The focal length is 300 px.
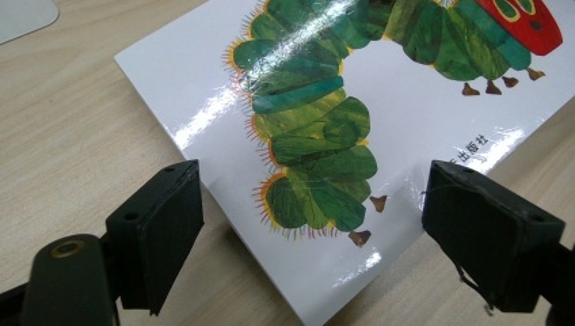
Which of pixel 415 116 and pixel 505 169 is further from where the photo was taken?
pixel 505 169

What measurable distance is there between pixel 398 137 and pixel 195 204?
7.0 centimetres

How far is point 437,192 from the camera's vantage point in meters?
0.089

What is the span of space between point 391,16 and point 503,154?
68 millimetres

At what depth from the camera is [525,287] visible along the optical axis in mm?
65

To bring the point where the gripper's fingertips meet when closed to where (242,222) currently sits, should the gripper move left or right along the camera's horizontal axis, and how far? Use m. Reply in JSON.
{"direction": "left", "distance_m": 0.024}

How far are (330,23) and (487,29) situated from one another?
0.068 metres

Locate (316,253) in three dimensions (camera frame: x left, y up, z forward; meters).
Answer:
(-0.009, -0.027, 0.089)

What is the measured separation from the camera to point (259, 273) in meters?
0.112

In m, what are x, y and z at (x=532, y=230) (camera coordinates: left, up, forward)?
(-0.052, -0.014, 0.062)

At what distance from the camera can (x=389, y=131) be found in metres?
0.102

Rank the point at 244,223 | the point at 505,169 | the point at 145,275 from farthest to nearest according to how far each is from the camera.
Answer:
the point at 505,169 → the point at 244,223 → the point at 145,275

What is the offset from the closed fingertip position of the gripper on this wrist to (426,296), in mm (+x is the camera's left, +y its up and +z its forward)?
(-45, -45, 1)

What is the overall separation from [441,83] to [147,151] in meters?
0.122

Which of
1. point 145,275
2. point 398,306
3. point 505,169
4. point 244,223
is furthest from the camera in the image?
point 505,169

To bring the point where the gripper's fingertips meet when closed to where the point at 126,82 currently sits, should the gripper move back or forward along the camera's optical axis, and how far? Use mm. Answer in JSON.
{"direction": "forward", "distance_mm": 25}

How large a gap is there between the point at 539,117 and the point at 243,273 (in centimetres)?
12.5

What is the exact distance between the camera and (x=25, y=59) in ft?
0.451

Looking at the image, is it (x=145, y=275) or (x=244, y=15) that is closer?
(x=145, y=275)

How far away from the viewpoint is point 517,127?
0.350ft

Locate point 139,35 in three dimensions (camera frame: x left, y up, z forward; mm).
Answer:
(77, 66, 151)

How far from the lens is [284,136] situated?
9.9 cm

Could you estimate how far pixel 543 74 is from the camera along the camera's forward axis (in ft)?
0.384

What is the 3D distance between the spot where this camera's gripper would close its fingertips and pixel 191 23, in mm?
80

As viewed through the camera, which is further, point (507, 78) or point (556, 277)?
point (507, 78)

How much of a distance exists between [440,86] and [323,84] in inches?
1.76

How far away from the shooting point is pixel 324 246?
9.0cm
